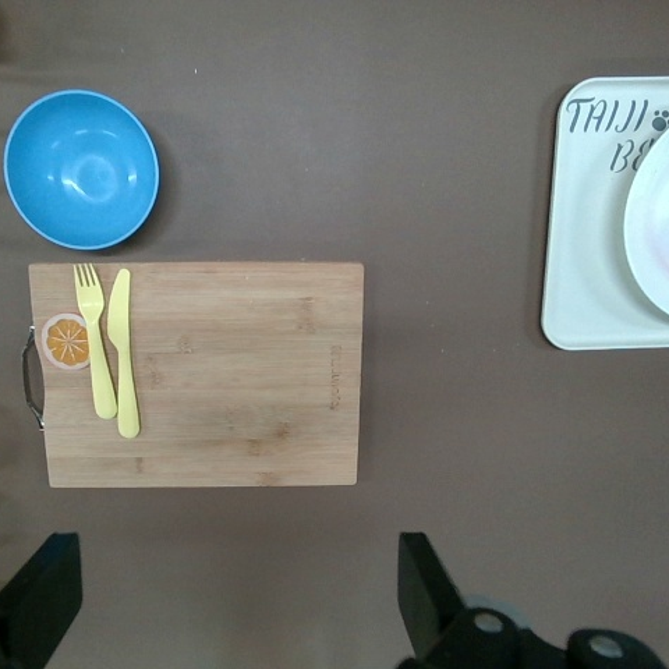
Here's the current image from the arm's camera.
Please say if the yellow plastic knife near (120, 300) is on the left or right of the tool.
Left

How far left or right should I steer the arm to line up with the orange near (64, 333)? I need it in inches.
7.8 inches left

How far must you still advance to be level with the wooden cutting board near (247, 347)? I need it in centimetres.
38.5 centimetres

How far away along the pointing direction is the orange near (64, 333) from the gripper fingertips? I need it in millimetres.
376 millimetres

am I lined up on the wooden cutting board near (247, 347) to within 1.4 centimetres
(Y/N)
N

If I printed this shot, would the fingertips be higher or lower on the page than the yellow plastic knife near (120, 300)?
Lower

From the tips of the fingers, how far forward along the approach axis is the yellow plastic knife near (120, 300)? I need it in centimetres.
37.4 centimetres

